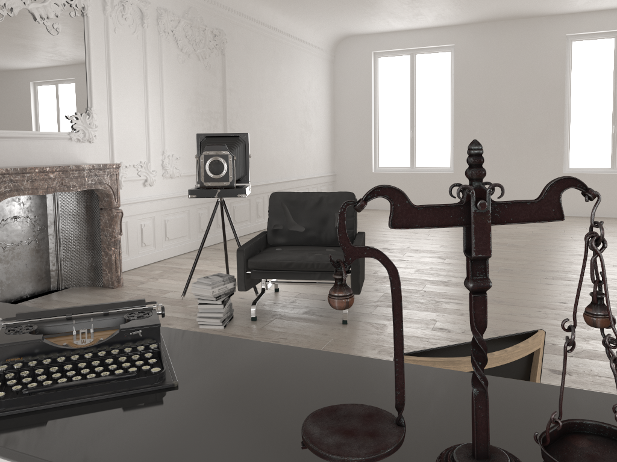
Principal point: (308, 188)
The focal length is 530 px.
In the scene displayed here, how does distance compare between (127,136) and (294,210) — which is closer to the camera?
(294,210)

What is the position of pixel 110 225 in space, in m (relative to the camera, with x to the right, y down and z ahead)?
(-1.95, 0.37, 5.24)

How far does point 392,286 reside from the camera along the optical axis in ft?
2.44

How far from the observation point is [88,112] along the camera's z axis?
5.50 m

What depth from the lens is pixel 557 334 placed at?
3841mm

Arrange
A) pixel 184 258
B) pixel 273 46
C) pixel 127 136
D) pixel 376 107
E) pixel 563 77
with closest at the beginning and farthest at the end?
pixel 127 136
pixel 184 258
pixel 273 46
pixel 563 77
pixel 376 107

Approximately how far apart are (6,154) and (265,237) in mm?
2386

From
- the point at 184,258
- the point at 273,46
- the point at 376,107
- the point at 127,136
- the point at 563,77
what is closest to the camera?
the point at 127,136

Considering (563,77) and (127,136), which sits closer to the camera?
(127,136)

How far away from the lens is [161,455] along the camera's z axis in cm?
83

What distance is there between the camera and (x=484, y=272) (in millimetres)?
744

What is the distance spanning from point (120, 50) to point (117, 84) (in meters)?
0.39

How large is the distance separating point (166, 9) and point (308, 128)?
461 centimetres

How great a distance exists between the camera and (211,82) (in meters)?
7.55

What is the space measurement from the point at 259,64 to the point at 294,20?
1.42 m

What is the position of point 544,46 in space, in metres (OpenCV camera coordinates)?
(4.52, -2.72, 10.21)

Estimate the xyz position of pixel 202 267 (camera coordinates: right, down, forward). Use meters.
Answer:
(-1.22, 0.92, 6.16)

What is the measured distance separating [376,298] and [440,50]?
7.70 metres

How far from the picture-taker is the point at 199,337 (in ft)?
4.44

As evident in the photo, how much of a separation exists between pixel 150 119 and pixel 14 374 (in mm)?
5587

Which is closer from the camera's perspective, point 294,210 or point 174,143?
point 294,210

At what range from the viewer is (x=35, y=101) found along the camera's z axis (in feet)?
16.2

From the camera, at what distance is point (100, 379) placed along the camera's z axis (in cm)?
103
